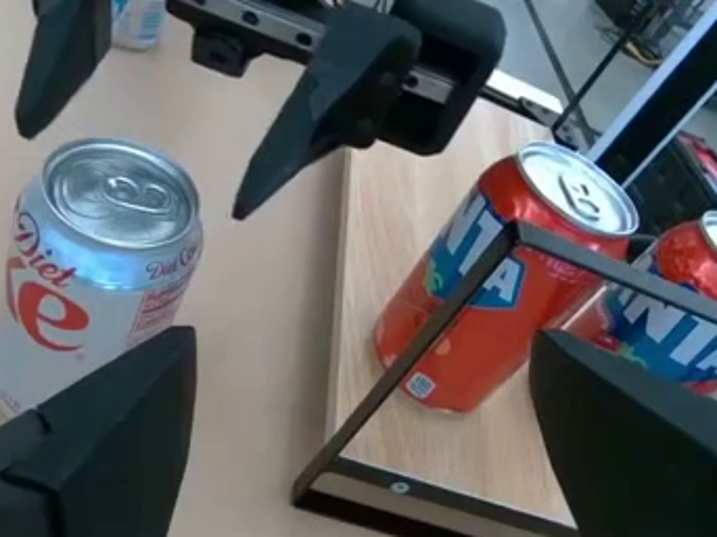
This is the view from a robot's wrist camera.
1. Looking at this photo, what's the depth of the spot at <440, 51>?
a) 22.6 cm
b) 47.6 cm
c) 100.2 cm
a
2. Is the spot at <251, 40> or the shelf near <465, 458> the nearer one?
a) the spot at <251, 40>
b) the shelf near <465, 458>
a
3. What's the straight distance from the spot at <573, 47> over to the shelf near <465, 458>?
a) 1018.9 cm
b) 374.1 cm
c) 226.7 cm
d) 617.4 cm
b
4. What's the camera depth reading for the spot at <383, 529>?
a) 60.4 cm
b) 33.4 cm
b
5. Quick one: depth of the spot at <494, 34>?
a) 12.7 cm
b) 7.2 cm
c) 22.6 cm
c
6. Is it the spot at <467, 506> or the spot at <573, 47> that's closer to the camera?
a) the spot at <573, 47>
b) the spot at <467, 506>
b
